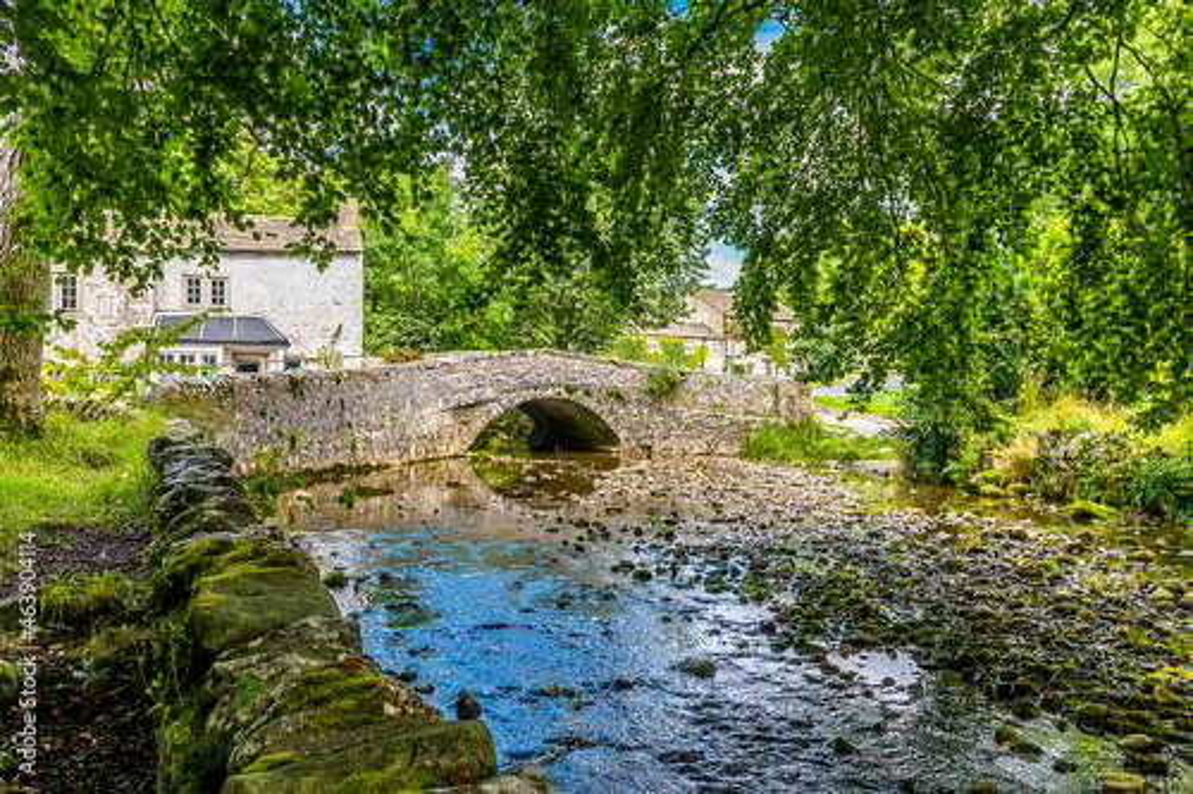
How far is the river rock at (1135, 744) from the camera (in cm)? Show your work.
Edges: (1121, 743), (1154, 743)
Actual size ~ 17.3 cm
Size in the image = 1154 - 1121 = 33 px
Focal length ~ 720 px
Distance = focal length * actual size / size in the image = 720 * 17.3 / 33 = 377.5 cm
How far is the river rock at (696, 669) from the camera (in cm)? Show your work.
Edges: (677, 667), (716, 669)
Actual size ~ 26.1 cm
Size in the image = sqrt((716 - 677)**2 + (669 - 667)**2) = 39 px
Distance = focal length * actual size / size in the image = 720 * 26.1 / 39 = 481.8 cm
